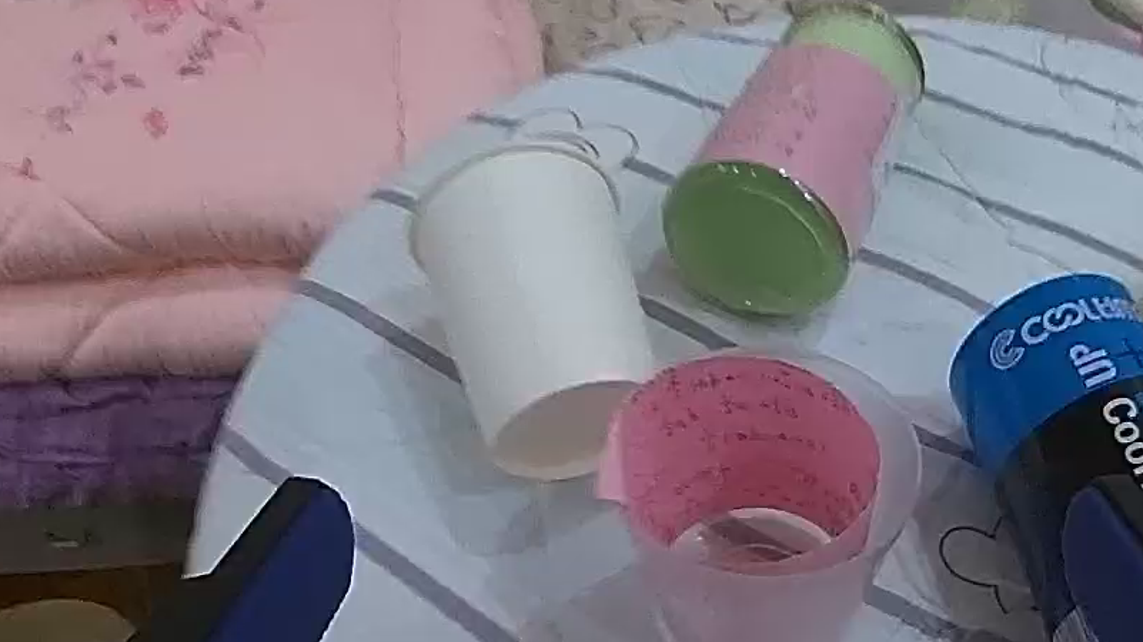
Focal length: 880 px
What is the direct line distance between the pink blanket at pixel x=99, y=187 and the white paper cup at pixel x=520, y=251? (Unit: centimetres) Return JSON. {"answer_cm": 61.9}
The green lid at pixel x=749, y=238 width? (Unit: centimetres) Return JSON. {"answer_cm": 6.3}
How far does the camera sit from the pink blanket? (Unit: centimetres) Return JSON. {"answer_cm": 64.2}
What is the depth value of the green lid at pixel x=749, y=238? (Unit: centimetres) Return JSON. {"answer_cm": 29.0}
